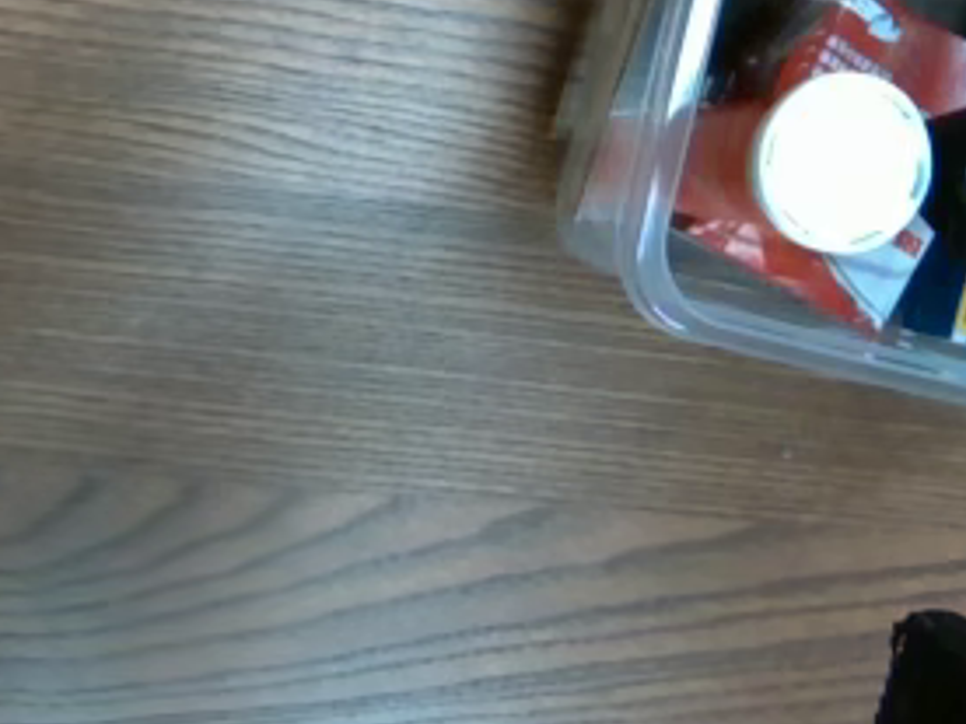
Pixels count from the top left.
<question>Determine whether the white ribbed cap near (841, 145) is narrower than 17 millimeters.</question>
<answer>No.</answer>
